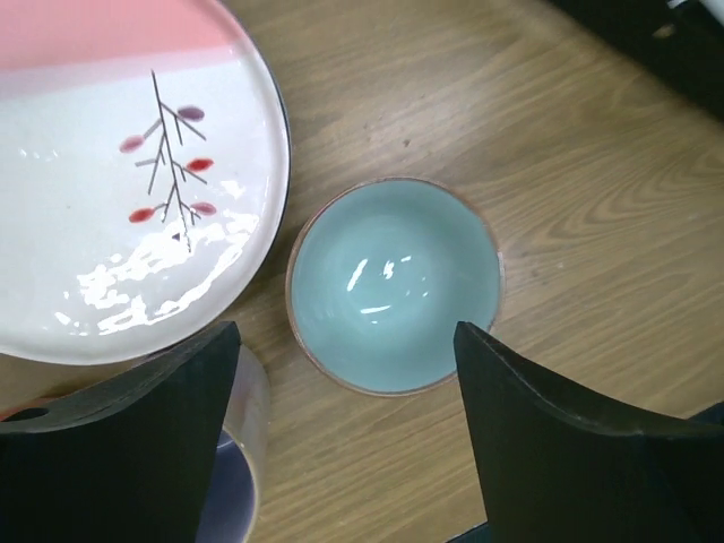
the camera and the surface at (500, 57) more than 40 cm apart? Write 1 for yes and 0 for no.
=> 0
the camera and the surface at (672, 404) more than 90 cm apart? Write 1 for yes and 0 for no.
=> 0
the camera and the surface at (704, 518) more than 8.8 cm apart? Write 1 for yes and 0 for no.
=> 0
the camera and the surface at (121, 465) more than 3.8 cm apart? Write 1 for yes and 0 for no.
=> 1
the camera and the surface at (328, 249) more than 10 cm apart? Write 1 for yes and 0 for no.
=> 1
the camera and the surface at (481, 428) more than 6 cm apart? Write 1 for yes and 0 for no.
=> 1
